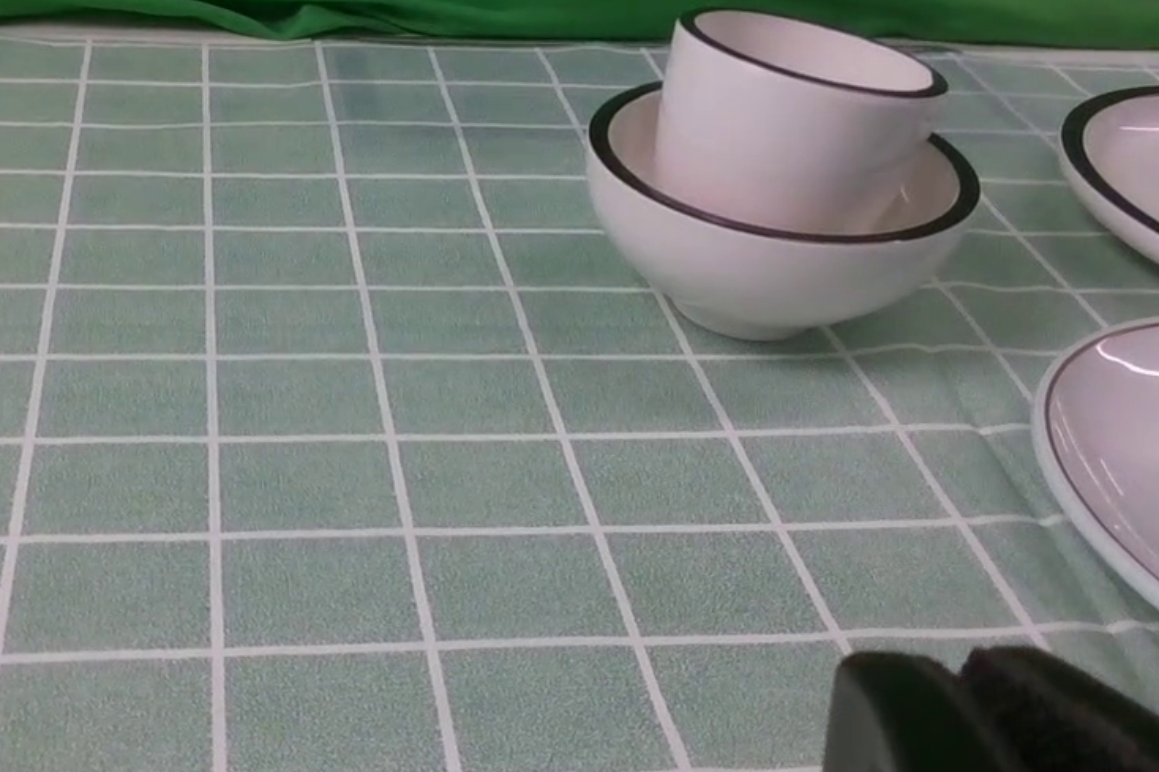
I'm about to grab the cup at x=798, y=104. How wide is it?
1: 4 cm
2: 13 cm
3: 7 cm
4: 2 cm
3
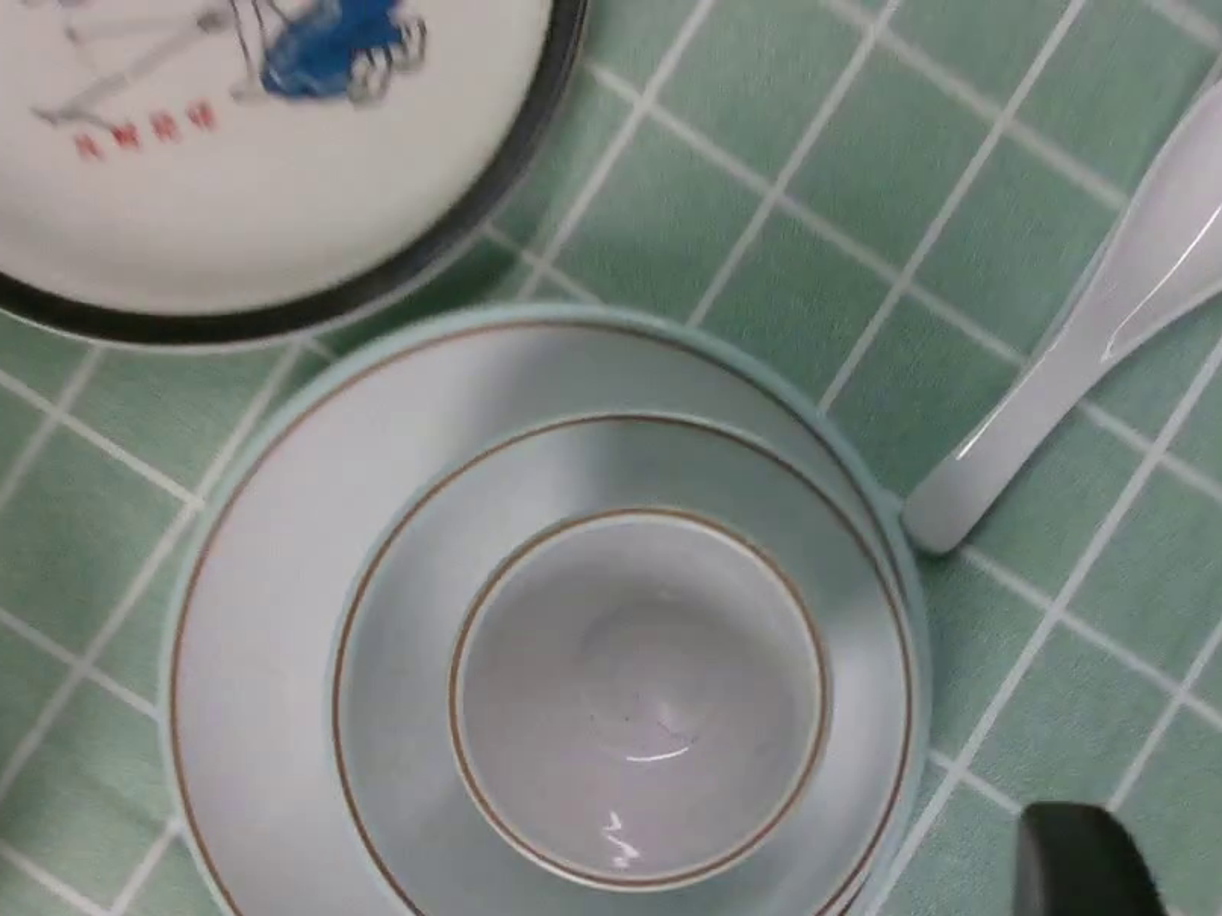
I'm about to grab the bowl at x=636, y=663. How wide is it?
1: 16 cm
2: 5 cm
3: 29 cm
4: 9 cm
4
